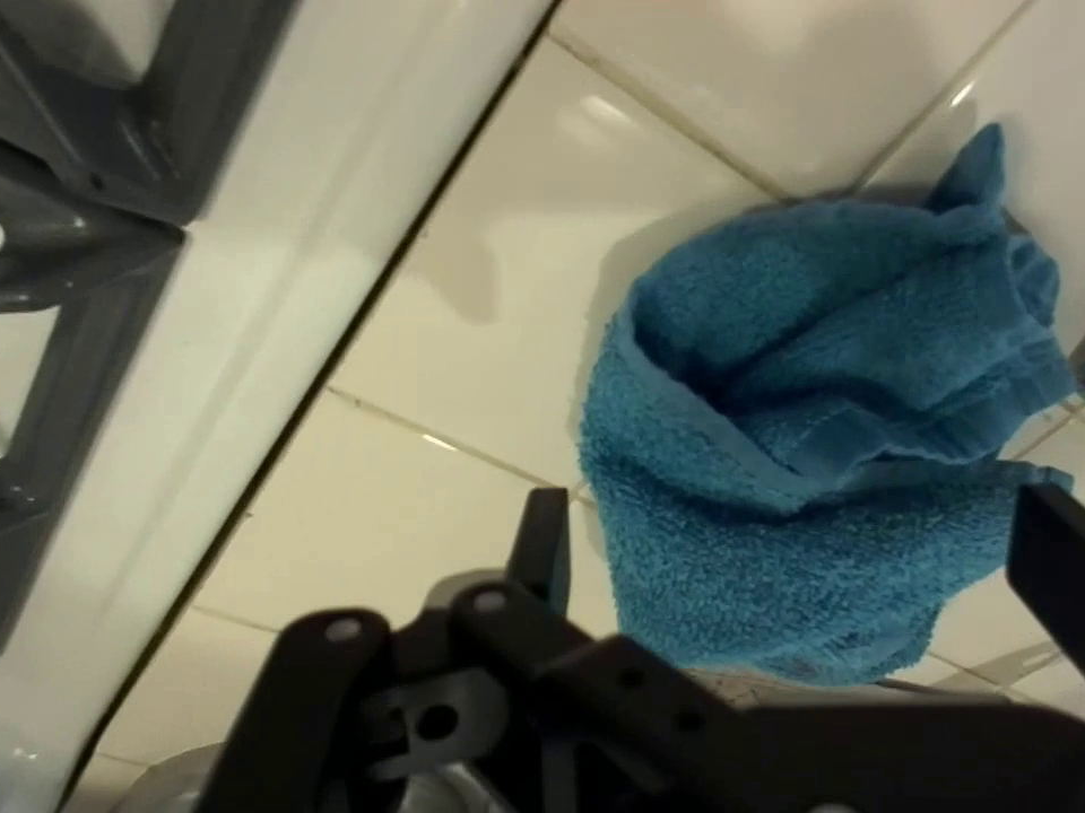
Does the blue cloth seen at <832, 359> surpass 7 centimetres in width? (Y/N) Y
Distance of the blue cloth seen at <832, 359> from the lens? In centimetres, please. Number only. 20.8
